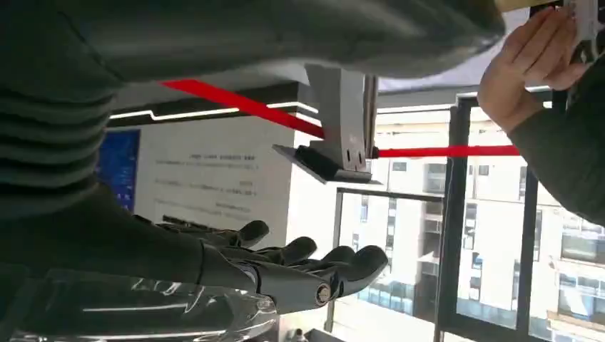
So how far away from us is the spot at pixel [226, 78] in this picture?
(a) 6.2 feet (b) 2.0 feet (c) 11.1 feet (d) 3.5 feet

c

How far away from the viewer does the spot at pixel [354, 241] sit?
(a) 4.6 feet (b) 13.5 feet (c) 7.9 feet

b

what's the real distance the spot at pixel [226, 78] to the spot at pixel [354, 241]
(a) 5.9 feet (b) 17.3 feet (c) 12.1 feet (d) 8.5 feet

d

